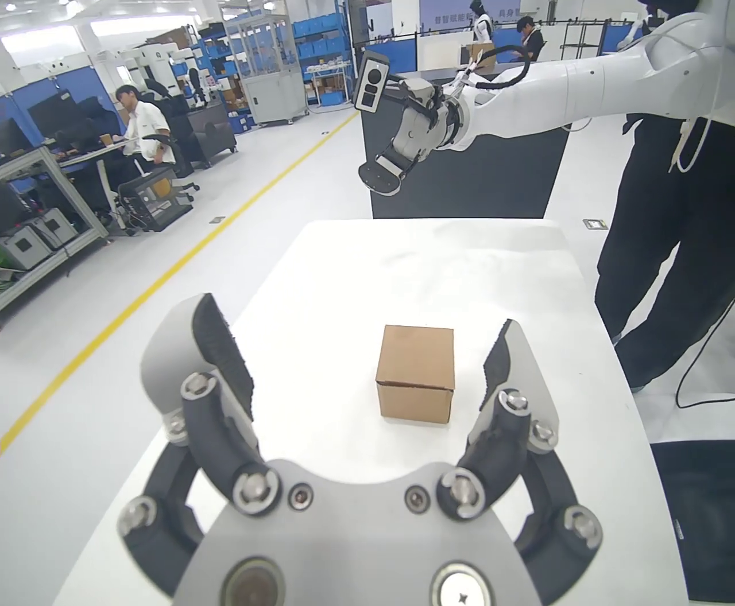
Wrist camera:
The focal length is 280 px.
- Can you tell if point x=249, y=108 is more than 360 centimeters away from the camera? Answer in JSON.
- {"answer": true}
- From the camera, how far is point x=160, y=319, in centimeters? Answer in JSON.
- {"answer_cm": 158.6}
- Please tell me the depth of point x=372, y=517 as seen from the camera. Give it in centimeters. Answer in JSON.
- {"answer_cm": 5.6}
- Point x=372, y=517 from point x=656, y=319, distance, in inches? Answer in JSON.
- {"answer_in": 43.0}
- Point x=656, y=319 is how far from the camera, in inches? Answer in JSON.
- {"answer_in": 28.9}
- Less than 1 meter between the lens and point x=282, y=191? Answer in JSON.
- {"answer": false}
